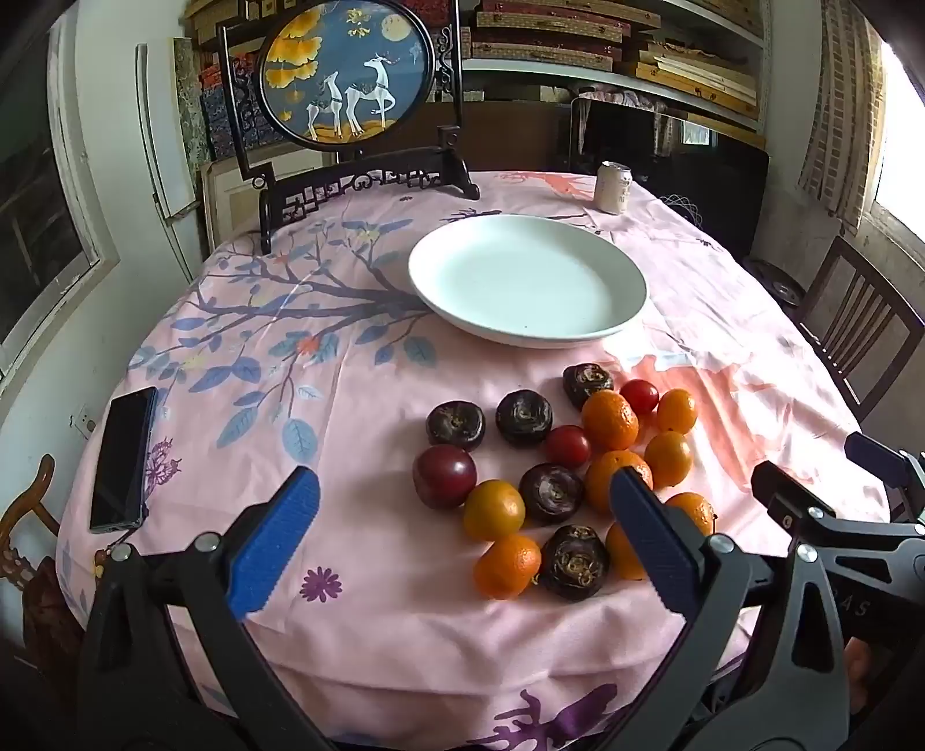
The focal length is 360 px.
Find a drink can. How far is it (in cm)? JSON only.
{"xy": [614, 186], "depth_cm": 52.6}
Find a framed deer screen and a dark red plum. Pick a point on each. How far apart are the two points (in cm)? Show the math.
Framed deer screen: pixel (346, 75), depth: about 41.1 cm
Dark red plum: pixel (445, 476), depth: about 19.5 cm
Gap across the image: about 56.5 cm
Depth gap = 41.1 - 19.5 = 21.6 cm
Total distance = sqrt(gap across the image^2 + depth gap^2) = sqrt(56.5^2 + 21.6^2) = 60.5 cm
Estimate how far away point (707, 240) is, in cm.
48.6
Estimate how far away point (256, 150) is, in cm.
103.0
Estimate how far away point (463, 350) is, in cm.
31.5
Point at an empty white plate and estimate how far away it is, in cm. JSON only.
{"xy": [528, 279], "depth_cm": 38.6}
